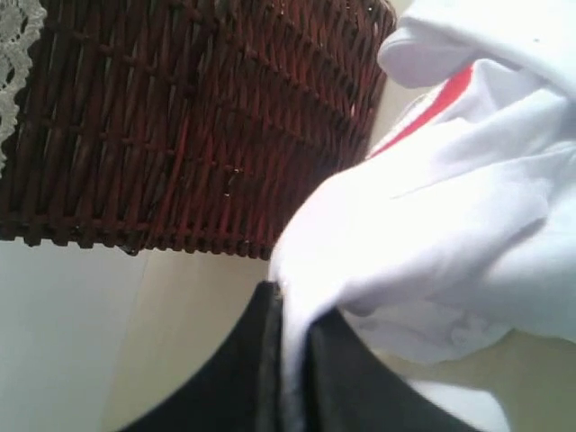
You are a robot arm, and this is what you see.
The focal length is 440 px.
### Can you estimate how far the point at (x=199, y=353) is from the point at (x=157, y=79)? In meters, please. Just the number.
0.395

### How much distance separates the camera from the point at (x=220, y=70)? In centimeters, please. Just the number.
28.2

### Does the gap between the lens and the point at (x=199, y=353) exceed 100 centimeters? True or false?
false

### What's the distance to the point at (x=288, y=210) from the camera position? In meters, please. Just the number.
0.372

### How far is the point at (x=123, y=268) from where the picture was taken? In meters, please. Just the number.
0.663

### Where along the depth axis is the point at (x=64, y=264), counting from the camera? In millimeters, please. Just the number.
599

